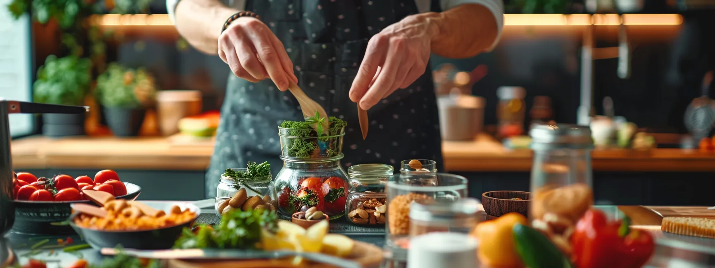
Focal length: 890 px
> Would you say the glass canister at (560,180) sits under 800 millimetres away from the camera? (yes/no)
no
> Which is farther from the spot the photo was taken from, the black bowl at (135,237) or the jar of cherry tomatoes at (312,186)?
the jar of cherry tomatoes
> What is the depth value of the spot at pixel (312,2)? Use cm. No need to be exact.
178 centimetres
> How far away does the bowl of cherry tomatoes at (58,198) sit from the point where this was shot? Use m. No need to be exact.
1.30 metres
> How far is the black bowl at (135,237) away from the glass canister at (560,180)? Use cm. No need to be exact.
56 centimetres
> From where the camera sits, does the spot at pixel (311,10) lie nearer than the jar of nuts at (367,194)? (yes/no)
no
